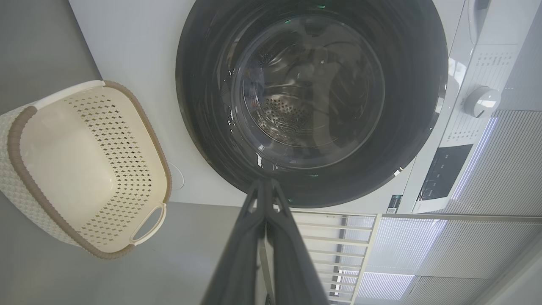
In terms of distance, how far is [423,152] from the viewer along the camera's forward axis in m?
0.40

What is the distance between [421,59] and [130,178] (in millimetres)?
608

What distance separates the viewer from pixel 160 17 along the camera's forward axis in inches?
13.55

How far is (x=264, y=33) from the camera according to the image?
1.140 feet

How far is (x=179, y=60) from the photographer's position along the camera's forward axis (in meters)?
0.35

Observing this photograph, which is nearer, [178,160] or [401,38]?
[401,38]

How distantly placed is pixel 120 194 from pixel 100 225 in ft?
0.27

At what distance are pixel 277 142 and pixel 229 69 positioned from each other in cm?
17.5

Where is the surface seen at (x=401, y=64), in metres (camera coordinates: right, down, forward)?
(0.201, -0.128, 0.313)

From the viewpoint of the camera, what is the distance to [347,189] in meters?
0.43

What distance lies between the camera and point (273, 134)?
443mm

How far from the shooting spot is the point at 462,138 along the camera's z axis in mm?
383

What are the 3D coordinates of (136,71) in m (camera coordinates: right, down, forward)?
(-0.264, -0.151, 0.404)

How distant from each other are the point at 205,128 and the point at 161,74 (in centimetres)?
13.9

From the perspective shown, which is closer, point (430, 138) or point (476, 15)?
point (476, 15)

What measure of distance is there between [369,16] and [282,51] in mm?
144

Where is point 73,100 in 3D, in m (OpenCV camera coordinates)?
(-0.348, -0.085, 0.352)

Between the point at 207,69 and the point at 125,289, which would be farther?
the point at 125,289

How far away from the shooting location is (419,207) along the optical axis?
0.49m

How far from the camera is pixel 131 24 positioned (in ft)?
1.17

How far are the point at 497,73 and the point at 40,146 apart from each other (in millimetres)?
770
